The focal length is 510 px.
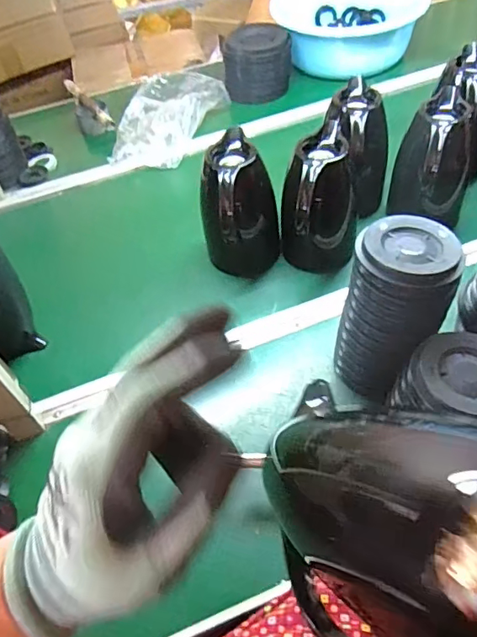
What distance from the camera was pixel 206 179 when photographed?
80.5 centimetres

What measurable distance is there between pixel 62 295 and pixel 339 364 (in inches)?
28.28

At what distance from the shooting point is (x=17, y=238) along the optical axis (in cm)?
111.4

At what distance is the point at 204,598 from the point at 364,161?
0.717m

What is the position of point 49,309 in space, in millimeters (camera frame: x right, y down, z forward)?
(-433, -21, 1185)

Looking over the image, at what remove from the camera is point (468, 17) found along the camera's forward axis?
3.884 feet

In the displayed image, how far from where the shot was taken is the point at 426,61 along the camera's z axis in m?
1.258

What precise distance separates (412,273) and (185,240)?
2.298ft

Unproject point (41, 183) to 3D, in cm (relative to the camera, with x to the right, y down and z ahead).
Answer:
(-42.2, -28.8, 112.3)

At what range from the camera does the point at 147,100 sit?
1.257 metres

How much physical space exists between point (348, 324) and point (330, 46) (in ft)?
2.894

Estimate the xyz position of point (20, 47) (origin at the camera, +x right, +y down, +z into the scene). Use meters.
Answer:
(-0.698, -0.867, 1.700)

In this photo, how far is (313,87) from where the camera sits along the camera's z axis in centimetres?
133.6

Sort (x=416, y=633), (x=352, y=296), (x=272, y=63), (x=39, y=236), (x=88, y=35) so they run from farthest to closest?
1. (x=88, y=35)
2. (x=272, y=63)
3. (x=39, y=236)
4. (x=352, y=296)
5. (x=416, y=633)

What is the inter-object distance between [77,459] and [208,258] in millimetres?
729

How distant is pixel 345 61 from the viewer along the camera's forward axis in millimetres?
1280

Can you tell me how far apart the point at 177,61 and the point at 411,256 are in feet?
4.769

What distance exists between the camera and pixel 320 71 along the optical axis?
129.2 cm

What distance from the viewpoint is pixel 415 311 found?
1.982ft

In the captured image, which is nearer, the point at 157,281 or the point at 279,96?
the point at 157,281

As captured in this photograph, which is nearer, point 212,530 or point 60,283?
point 212,530

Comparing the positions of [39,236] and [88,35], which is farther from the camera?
[88,35]

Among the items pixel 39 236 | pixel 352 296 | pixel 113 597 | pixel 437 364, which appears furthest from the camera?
pixel 39 236
